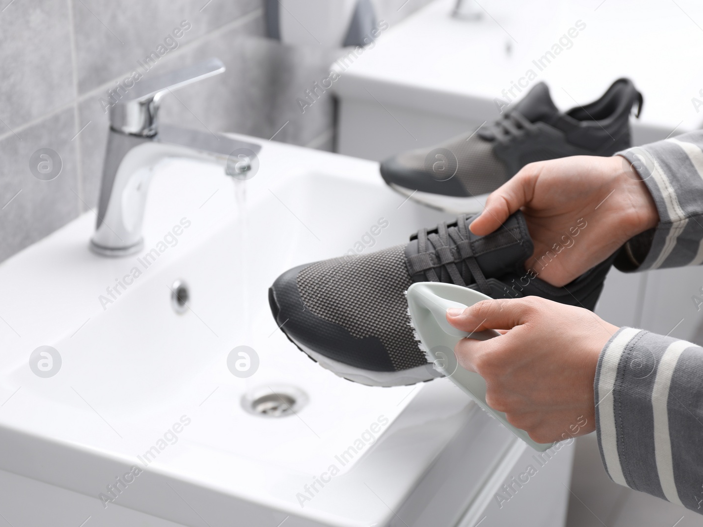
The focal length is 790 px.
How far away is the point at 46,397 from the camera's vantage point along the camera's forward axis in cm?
59

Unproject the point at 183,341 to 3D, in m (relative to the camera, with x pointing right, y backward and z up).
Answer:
(-0.16, -0.74, -0.07)

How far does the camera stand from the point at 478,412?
1.95 feet

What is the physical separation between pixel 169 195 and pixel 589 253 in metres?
0.45

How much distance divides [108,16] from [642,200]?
0.52m

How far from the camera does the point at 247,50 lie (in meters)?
1.02

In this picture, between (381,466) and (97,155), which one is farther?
(97,155)

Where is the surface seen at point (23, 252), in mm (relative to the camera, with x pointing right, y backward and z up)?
(-306, -737, 10)

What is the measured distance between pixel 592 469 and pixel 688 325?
0.29 meters

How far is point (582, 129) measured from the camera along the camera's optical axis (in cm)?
85

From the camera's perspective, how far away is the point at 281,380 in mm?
762

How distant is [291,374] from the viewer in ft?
2.52

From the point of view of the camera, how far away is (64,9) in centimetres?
71

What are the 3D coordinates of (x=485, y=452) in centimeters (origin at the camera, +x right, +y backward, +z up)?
(11, -64, -15)

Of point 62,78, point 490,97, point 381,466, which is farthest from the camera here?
point 490,97

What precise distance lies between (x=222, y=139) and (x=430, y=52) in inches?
24.3

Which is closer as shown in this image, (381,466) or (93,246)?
(381,466)

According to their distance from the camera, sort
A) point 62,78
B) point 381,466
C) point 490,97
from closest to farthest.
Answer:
1. point 381,466
2. point 62,78
3. point 490,97

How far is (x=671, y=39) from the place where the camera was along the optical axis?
1323 millimetres

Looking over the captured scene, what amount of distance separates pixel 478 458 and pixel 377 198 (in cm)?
36

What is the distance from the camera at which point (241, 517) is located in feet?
1.62

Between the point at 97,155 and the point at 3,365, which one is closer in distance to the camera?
the point at 3,365

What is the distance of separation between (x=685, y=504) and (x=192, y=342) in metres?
0.45
